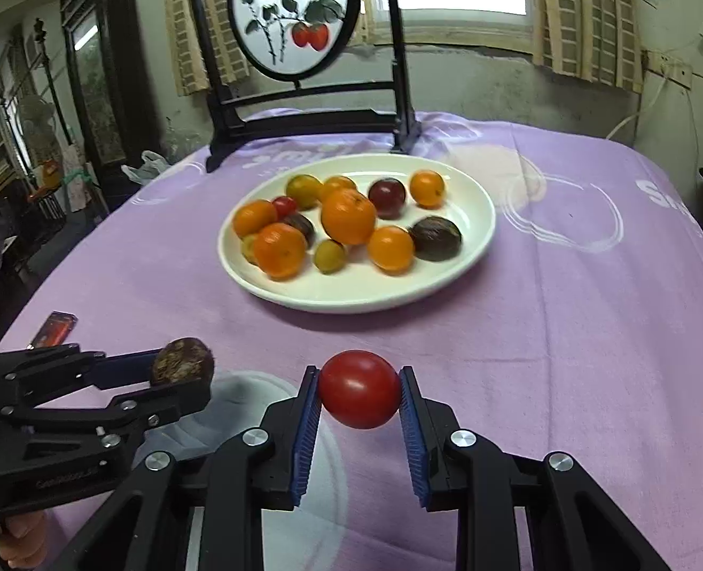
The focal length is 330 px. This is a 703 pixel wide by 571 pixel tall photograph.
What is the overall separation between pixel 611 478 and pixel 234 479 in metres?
0.195

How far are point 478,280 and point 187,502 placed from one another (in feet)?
0.804

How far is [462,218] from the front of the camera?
29.8 centimetres

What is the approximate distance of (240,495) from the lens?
5.5 cm

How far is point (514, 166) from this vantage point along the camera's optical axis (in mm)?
357

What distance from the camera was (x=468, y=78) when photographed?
2.750 ft

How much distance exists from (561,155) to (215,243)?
18.73 inches

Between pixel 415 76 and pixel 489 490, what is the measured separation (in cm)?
112.1

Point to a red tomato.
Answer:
[359,389]

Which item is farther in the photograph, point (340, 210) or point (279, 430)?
point (340, 210)

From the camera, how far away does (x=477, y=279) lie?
0.827 feet

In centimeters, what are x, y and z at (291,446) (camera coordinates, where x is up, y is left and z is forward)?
(-4.1, 1.5, 7.6)

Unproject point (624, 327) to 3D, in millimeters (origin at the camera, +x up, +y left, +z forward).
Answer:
(-31, -208, 186)

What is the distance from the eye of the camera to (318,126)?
1.609 ft

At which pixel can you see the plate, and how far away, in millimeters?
(482, 228), 259 millimeters

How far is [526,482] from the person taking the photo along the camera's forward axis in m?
0.061

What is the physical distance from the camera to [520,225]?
289 millimetres

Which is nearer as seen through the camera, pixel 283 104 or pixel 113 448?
pixel 113 448

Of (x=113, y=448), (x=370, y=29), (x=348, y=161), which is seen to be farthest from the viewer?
(x=370, y=29)
